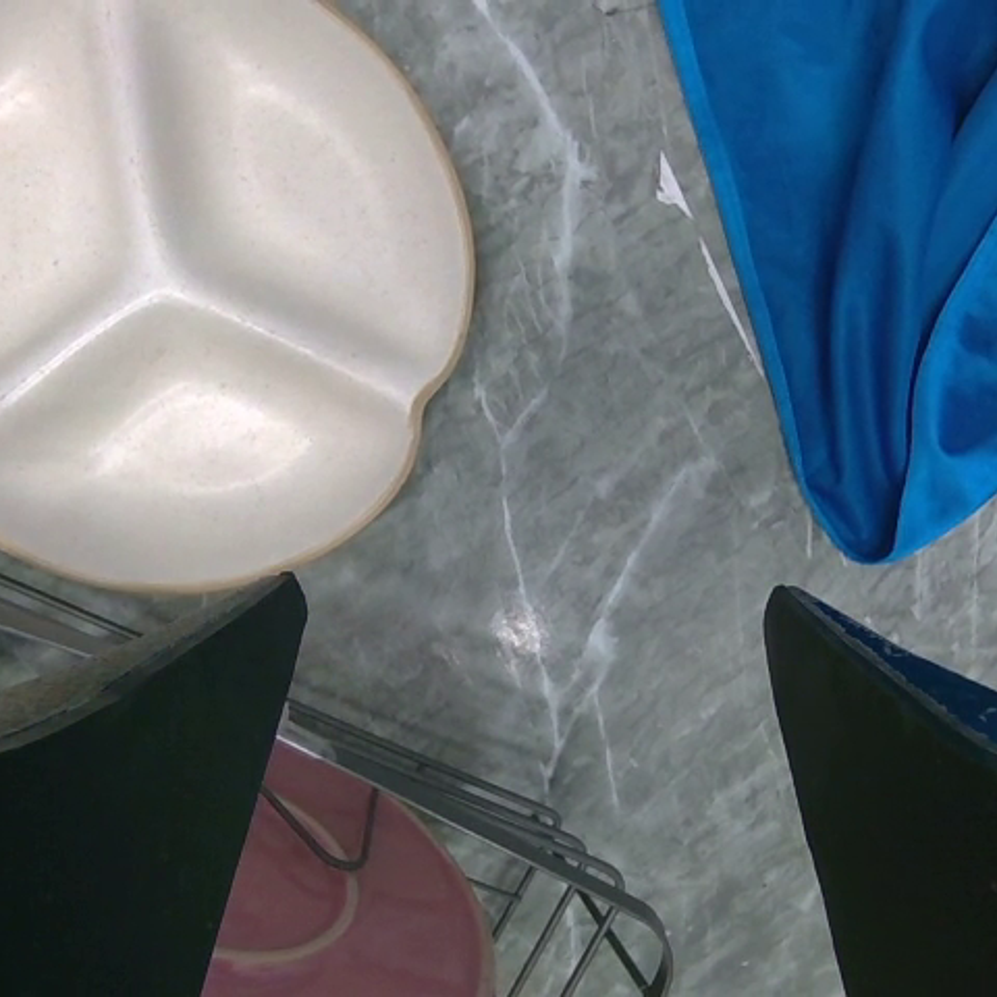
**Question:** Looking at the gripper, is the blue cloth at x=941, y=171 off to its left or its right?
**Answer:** Right

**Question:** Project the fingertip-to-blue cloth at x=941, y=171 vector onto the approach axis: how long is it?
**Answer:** Around 20.2 centimeters

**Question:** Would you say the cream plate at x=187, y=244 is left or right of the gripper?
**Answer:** Left

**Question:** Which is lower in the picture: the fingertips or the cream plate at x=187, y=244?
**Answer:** The fingertips

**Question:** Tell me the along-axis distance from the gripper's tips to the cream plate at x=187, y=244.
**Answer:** Around 15.9 centimeters

